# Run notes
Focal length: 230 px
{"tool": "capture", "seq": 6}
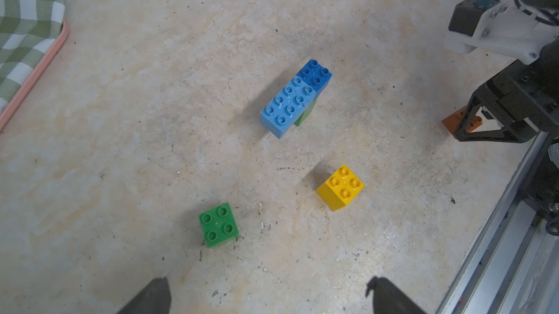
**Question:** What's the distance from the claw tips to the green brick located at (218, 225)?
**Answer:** approximately 13.4 cm

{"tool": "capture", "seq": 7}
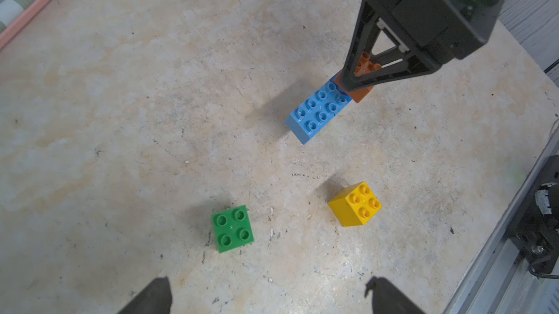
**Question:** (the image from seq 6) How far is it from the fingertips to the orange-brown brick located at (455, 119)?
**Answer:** approximately 36.0 cm

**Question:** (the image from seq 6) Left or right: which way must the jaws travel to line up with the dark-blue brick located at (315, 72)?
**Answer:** right

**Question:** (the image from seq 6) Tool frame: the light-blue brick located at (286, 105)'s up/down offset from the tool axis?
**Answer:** up: 1.7 cm

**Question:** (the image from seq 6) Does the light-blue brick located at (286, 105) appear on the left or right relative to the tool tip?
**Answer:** right

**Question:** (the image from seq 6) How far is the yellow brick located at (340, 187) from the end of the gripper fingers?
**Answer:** approximately 17.2 cm

